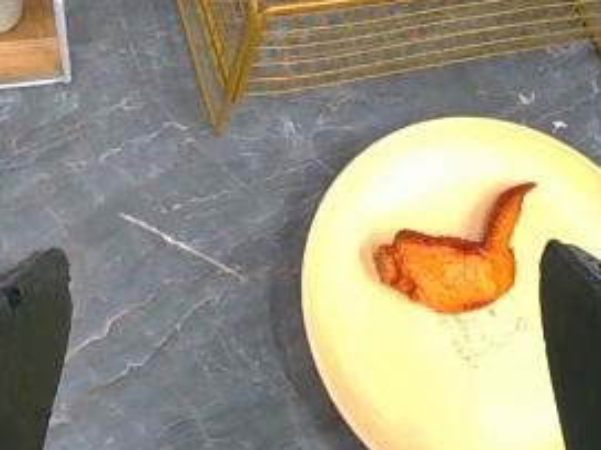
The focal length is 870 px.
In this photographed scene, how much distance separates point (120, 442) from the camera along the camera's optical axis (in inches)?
15.41

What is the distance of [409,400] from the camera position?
16.46 inches

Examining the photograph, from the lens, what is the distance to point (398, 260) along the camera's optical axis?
42.5cm

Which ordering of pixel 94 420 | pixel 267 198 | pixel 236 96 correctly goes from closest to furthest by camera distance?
pixel 94 420 < pixel 236 96 < pixel 267 198

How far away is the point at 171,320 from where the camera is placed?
41.5cm

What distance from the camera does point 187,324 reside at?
416 mm

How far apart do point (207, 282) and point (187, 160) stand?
0.215 ft

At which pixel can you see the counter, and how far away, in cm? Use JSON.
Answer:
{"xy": [147, 291], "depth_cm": 41.8}

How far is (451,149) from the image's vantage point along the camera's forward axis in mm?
462

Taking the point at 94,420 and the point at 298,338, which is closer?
the point at 94,420

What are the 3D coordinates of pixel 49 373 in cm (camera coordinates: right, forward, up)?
(-3.9, 13.9, -2.3)

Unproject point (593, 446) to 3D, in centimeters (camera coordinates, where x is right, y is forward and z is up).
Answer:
(4.1, 12.3, -3.1)

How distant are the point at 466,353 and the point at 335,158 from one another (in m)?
0.121

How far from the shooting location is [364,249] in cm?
43.9

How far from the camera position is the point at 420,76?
495 millimetres

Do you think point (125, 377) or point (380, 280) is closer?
point (125, 377)

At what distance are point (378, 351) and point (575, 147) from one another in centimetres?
17.8

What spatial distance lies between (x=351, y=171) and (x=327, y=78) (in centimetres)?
7.3
